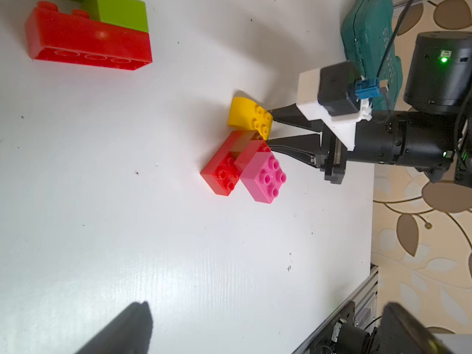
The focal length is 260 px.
1. What's the distance from my viewpoint to the pink brick seen at (x=263, y=176) (cm)? Format: JSON
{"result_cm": 24.5}
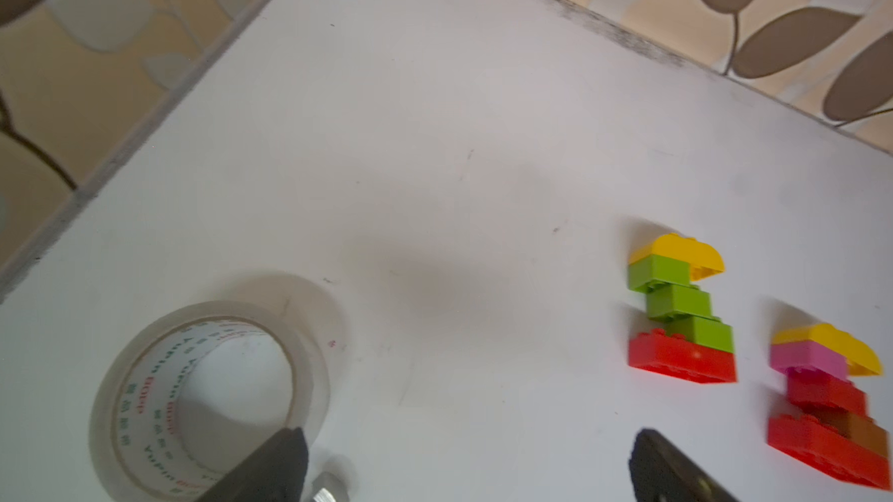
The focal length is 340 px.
2. What's the distance from my viewpoint to the pink brick (cm)? Format: JSON
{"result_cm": 26.1}
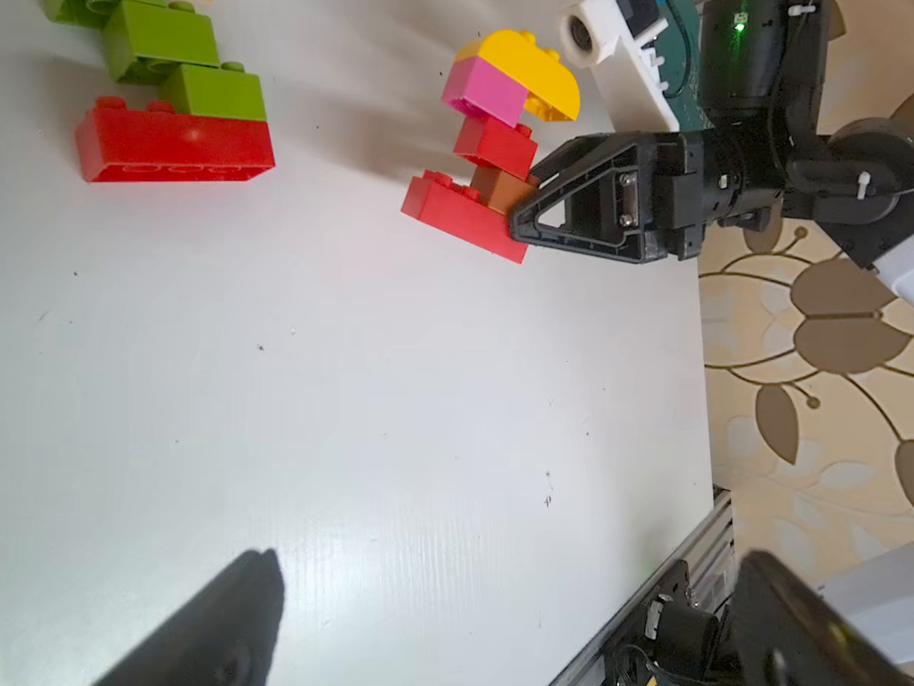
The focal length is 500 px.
3. What's the distance from my viewpoint to the pink brick seen at (x=483, y=92) (cm)? Format: JSON
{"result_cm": 25.7}
